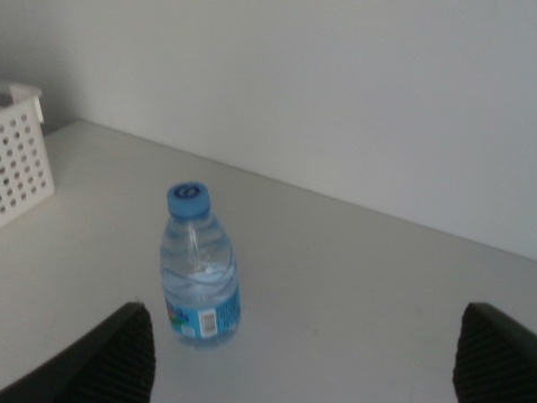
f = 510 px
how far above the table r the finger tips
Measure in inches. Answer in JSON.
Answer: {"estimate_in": 11.4}
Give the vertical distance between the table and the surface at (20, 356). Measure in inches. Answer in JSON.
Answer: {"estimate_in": 0.0}
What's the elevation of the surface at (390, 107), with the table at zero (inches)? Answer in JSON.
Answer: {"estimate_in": 5.8}
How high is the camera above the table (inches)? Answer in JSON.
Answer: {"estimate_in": 15.2}
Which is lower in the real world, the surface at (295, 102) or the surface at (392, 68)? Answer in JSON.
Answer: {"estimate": "surface at (295, 102)"}
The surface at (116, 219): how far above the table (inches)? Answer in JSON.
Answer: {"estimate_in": 0.0}
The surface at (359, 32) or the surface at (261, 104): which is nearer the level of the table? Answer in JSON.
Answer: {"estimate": "surface at (261, 104)"}
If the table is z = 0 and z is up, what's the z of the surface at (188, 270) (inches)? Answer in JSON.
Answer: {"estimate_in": 4.4}
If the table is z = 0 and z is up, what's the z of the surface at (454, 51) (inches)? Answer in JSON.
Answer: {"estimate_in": 8.6}
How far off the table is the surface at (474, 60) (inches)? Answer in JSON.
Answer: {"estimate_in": 8.4}
